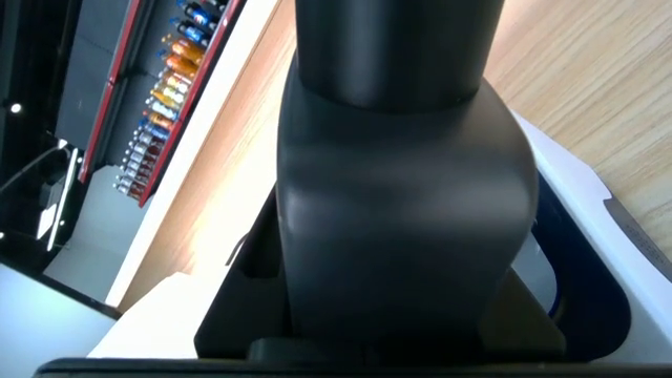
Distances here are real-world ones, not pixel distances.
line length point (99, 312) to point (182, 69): 65.7 in
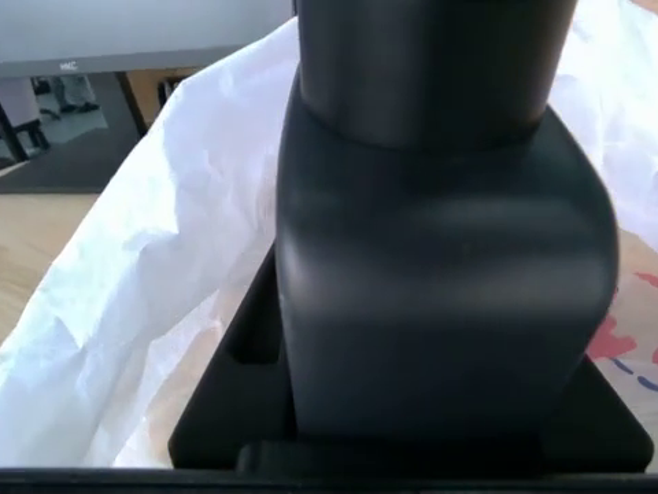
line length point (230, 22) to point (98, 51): 6.1 in
